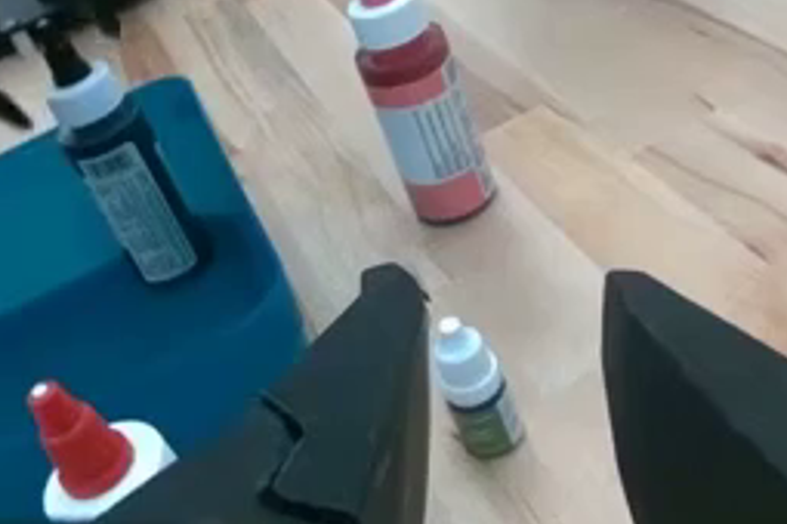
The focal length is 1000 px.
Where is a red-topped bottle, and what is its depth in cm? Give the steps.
Location: (405, 66)
Edge pixels: (368, 94), (451, 61)
Apparent span = √((451 − 368)² + (94 − 61)²) = 89 px
True span ≈ 3.3 cm
Depth = focal length × true span ÷ apparent span = 1000 × 3.3 ÷ 89 = 37.1 cm
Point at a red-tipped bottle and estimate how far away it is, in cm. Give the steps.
Location: (103, 454)
Edge pixels: (48, 453), (158, 436)
Apparent span = √((158 − 48)² + (453 − 436)²) = 111 px
True span ≈ 2.2 cm
Depth = focal length × true span ÷ apparent span = 1000 × 2.2 ÷ 111 = 19.8 cm
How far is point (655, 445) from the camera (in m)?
0.09
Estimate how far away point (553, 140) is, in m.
0.43
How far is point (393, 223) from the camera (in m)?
0.41
